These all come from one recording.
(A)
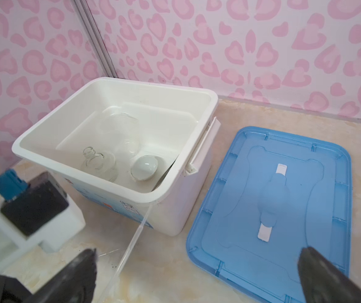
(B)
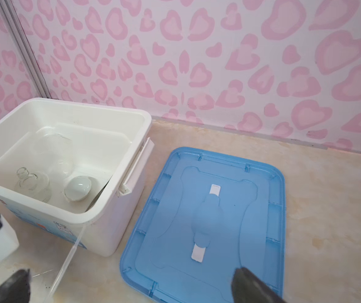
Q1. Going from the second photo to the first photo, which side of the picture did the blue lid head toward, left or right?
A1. right

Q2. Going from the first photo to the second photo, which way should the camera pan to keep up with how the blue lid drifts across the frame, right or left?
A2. left

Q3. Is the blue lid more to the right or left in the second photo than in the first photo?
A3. left

